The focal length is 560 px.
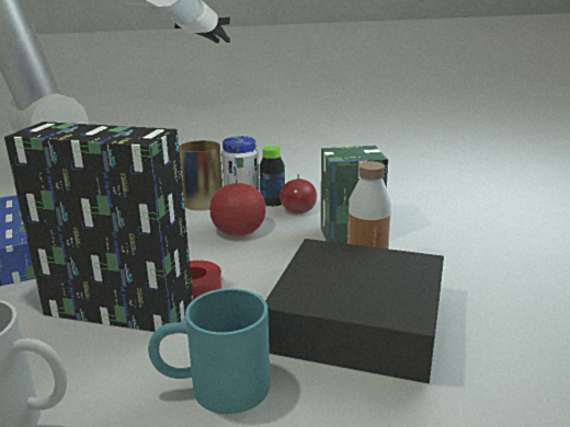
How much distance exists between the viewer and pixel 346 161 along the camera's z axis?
74.8 cm

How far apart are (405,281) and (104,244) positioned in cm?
32.1

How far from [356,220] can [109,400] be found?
33.8 centimetres

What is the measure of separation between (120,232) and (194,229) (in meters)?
0.287

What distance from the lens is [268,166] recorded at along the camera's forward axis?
912 mm

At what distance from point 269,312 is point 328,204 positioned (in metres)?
0.258

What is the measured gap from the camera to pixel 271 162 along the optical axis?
91.1 cm

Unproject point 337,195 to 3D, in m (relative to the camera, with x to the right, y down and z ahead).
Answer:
(0.072, -0.025, 0.766)

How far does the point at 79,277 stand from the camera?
61.3 cm

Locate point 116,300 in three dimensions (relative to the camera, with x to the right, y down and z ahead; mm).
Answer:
(-184, 95, 613)

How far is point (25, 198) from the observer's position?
0.589 metres

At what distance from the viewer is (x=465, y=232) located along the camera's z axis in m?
0.834

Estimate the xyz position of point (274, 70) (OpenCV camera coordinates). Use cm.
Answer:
(-4.0, -56.4, 219.5)

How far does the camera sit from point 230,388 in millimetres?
491

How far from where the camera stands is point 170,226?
585mm

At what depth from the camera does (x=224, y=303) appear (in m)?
0.538
